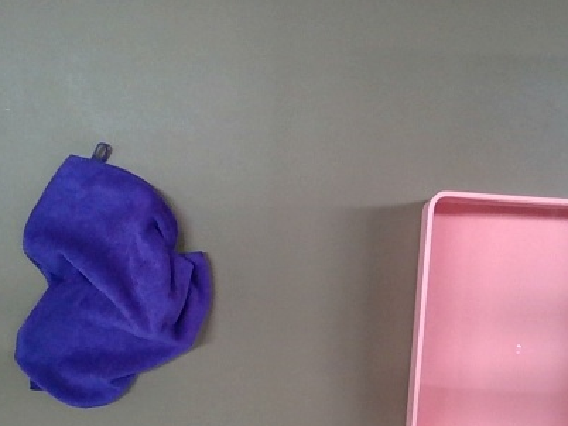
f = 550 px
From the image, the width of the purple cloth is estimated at 18.6 cm.
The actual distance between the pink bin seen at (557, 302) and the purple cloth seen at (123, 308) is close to 44.0 cm.
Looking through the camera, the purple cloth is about 53.5 cm away.
